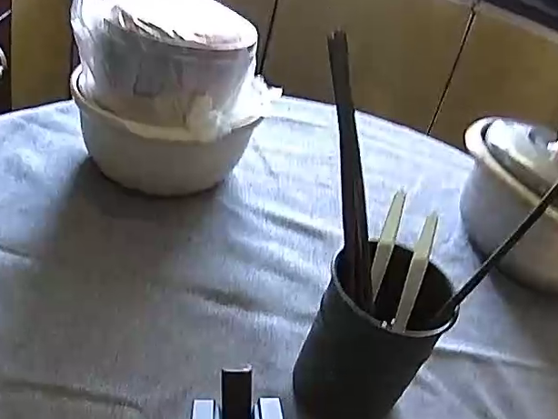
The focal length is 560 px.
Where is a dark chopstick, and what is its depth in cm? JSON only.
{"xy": [351, 164], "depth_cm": 31.5}
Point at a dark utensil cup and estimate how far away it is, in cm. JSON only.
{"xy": [355, 369], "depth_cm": 31.7}
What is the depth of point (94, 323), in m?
0.39
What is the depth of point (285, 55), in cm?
115.0
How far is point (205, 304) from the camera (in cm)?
41.9
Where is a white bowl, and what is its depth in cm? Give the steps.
Pixel: (148, 159)
Opposite edges: (80, 121), (234, 164)
Size in the image = √((234 − 80)² + (164 − 121)²) = 160 px
True size ≈ 14.3 cm
Distance from the camera = focal length × true size / size in the image = 560 × 14.3 / 160 = 50.0 cm
